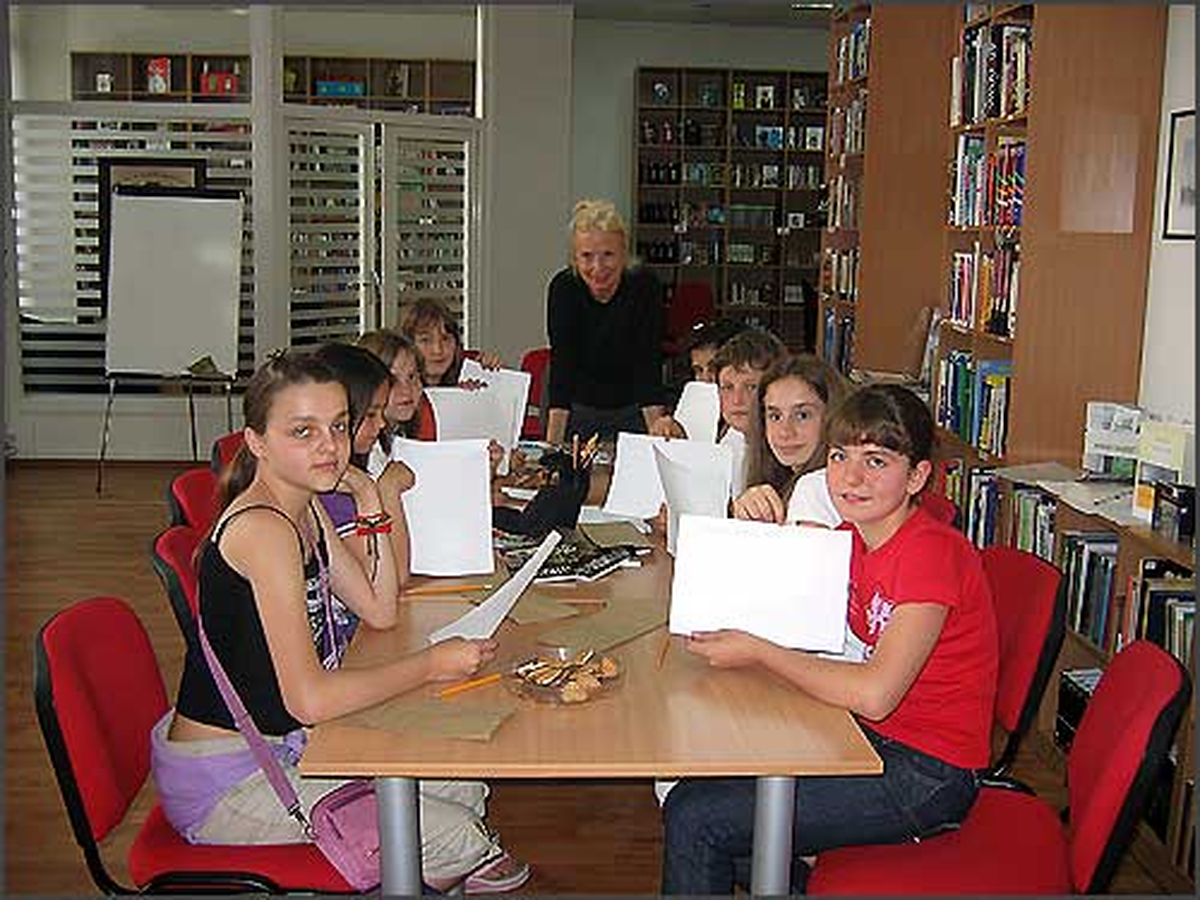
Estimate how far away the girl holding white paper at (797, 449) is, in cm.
300.4
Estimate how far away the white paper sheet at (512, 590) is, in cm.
220.7
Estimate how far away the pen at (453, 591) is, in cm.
273.0
